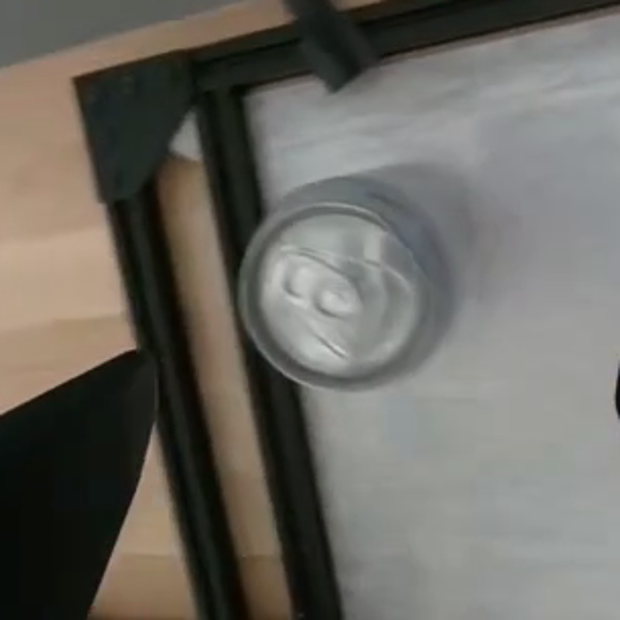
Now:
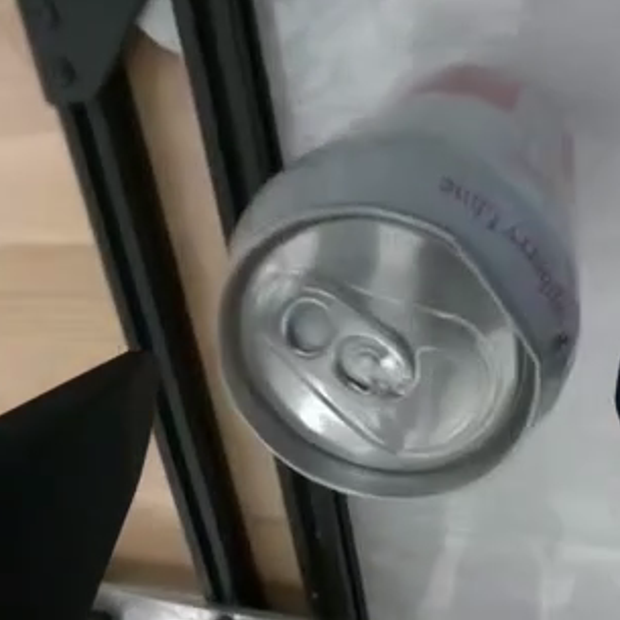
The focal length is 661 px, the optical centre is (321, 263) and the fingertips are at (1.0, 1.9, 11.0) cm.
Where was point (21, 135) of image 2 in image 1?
[72, 230]
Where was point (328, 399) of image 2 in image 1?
[313, 330]
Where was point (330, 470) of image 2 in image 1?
[316, 382]
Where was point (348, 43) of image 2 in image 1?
[318, 154]
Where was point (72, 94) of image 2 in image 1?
[118, 195]
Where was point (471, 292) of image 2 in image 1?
[388, 257]
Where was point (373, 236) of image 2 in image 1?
[332, 229]
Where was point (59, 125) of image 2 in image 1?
[106, 216]
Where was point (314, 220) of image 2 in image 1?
[301, 213]
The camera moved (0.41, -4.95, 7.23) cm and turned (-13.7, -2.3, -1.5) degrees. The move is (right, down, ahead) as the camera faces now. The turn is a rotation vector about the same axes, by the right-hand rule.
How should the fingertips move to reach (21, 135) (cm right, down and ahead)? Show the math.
Match in image 1: (72, 230)
Lens distortion: small
Corrected for the turn = (72, 230) rotated by (13.7, 2.3, 1.5) degrees = (95, 62)
Parallax in x = 95 - 21 = 74 px
Pixels from centre = 95 - 321 = -226 px
Depth = (focal length * move right - pixels from centre * move ahead) / parallax = (661 * 0.41 - (-226) * 7.23) / 74 = (271.01 - (-1633.98)) / 74 = 1904.99 / 74 = 25.7 cm
Right of the camera = (x - centre x) * depth / focal length = (21 - 321) * 25.7 / 661 = -11.7 cm
Down from the camera = (y - centre y) * depth / focal length = (135 - 263) * 25.7 / 661 = -5.0 cm
Offset = (right, down, depth) - fingertips = (-11.7, -5.0, 25.7) - (1.0, 1.9, 11.0) = (-12.7, -6.9, 14.7) cm
Between the fingers? no
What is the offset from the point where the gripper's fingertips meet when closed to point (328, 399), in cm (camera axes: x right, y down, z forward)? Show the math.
Match in image 1: (313, 330)
Lens distortion: small
Corrected for the turn = (313, 330) rotated by (13.7, 2.3, 1.5) degrees = (340, 171)
Parallax in y = 171 - 399 = -228 px
Pixels from centre = 171 - 263 = -92 px
Depth = (focal length * move down - pixels from centre * move ahead) / parallax = (661 * (-4.95) - (-92) * 7.23) / (-228) = (-3271.95 - (-665.16)) / (-228) = -2606.79 / (-228) = 11.4 cm
Right of the camera = (x - centre x) * depth / focal length = (328 - 321) * 11.4 / 661 = 0.1 cm
Down from the camera = (y - centre y) * depth / focal length = (399 - 263) * 11.4 / 661 = 2.3 cm
Offset = (right, down, depth) - fingertips = (0.1, 2.3, 11.4) - (1.0, 1.9, 11.0) = (-0.9, 0.4, 0.4) cm
Between the fingers? yes
